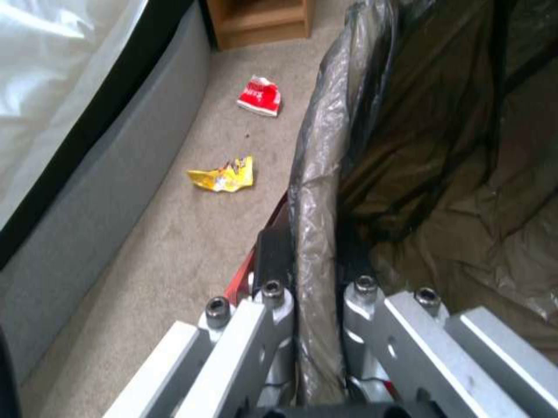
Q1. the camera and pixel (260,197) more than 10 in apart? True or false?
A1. True

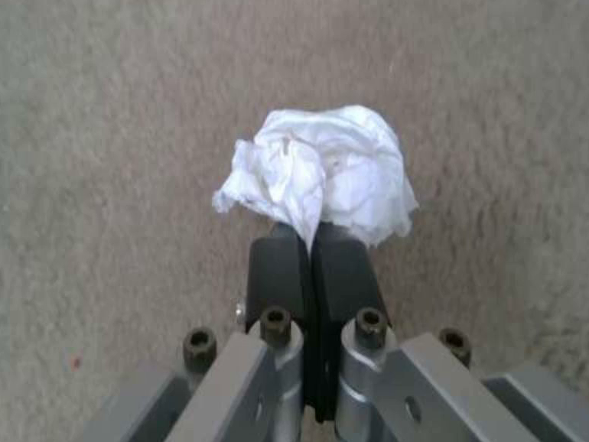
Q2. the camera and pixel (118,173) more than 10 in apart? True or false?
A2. False

